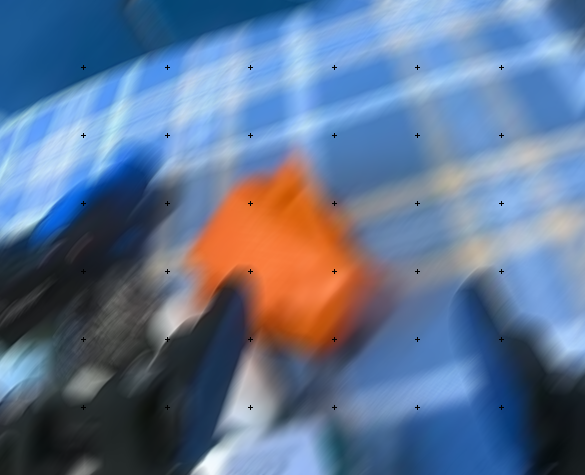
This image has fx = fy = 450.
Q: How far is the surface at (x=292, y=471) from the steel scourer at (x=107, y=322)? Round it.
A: 10 cm.
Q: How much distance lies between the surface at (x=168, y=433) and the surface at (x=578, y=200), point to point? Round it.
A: 18 cm.
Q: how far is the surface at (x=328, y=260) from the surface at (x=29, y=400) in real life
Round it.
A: 10 cm.
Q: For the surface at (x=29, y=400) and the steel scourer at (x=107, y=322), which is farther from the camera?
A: The steel scourer at (x=107, y=322).
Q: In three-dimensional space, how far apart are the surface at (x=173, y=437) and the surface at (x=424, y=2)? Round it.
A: 30 cm.
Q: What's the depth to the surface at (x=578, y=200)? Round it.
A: 16 cm.
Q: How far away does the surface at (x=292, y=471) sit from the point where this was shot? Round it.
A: 14 cm.
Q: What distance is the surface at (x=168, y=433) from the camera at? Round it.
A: 8 cm.
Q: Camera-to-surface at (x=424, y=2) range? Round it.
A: 27 cm.
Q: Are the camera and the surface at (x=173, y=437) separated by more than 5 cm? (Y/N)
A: Y.
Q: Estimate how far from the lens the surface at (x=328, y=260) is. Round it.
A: 15 cm.
